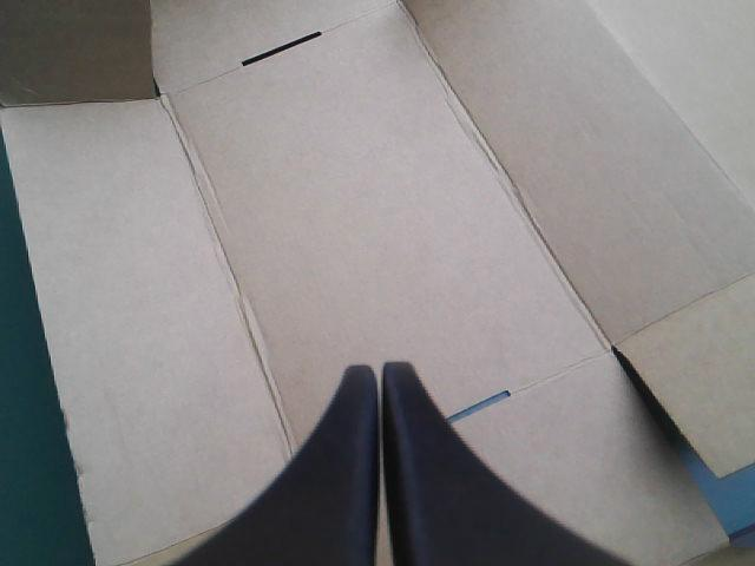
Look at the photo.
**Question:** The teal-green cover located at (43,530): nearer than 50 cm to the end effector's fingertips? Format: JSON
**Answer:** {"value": true}

